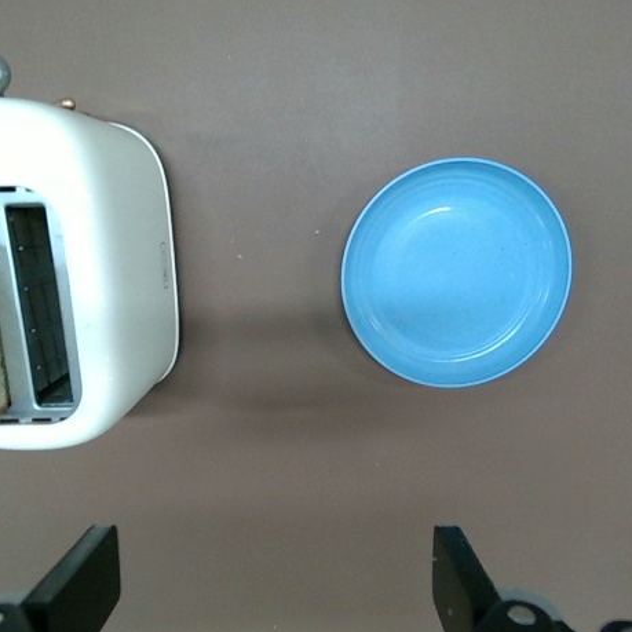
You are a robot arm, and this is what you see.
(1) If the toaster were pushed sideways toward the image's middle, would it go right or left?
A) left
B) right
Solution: B) right
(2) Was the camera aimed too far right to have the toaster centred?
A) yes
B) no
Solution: A) yes
